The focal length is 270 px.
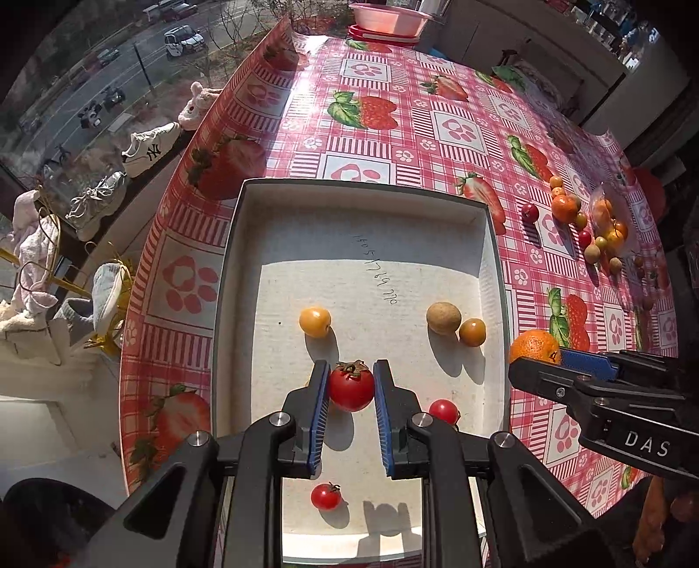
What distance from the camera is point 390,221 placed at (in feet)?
0.740

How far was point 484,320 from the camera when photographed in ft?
0.697

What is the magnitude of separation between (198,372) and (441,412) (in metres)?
0.182

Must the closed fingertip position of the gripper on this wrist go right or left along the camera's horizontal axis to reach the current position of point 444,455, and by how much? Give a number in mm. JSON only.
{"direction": "right", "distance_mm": 26}

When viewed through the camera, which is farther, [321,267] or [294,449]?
[321,267]

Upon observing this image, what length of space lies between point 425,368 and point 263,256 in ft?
0.508

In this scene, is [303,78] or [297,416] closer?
[297,416]

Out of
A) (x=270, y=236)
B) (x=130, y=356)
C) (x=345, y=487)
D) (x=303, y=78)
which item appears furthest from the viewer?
(x=303, y=78)

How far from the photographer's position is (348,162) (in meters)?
0.245

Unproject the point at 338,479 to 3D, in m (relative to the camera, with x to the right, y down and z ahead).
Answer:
(-0.010, 0.136, 0.170)

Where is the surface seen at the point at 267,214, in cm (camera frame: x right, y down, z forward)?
(-7.2, -7.1, 21.4)

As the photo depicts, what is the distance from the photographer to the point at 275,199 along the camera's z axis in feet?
0.676

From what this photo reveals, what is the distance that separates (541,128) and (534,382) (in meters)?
0.490

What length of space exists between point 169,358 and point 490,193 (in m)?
0.347

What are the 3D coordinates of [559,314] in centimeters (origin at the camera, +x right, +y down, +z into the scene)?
(22.8, 1.8, 23.3)

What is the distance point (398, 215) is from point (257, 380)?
7.00 inches

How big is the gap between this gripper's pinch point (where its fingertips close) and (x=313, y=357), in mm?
67

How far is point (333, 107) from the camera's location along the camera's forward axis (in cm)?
26.6

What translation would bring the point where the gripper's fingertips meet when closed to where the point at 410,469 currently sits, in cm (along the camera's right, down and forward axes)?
(1.7, 1.4, -6.6)

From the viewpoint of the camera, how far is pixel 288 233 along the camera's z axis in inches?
8.36

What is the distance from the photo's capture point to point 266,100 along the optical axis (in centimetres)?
24.9

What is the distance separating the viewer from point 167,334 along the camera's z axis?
0.164m

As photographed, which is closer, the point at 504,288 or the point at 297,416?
the point at 297,416

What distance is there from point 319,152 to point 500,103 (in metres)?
0.360

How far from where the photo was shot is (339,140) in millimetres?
252

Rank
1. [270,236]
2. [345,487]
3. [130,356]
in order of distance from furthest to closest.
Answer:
[270,236] → [345,487] → [130,356]

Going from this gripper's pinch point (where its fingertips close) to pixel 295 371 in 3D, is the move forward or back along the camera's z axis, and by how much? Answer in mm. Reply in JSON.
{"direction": "forward", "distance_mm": 57}
